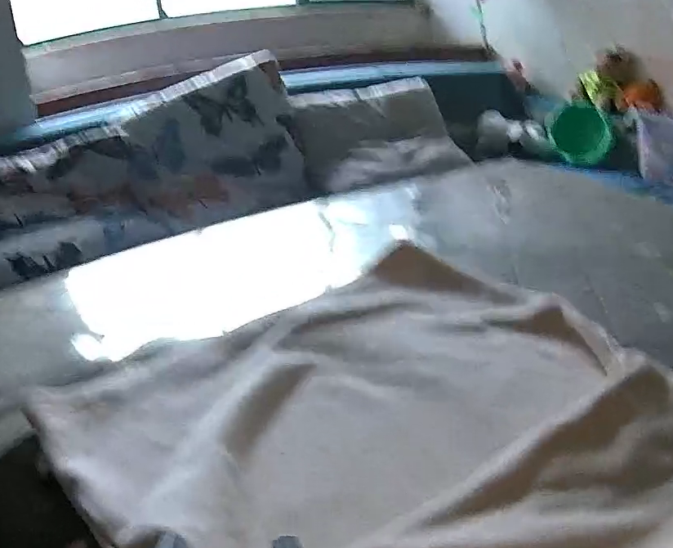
how much further is point x=439, y=79 than point x=536, y=273 from the cam
Round it.
Answer: Something like 194cm.
how much further is point x=523, y=186 than point x=135, y=361 from the cam
Round it.
Answer: Something like 33cm.
how much further is point x=69, y=74 than point x=524, y=241 from the cam
Round it.
Answer: Something like 179cm.
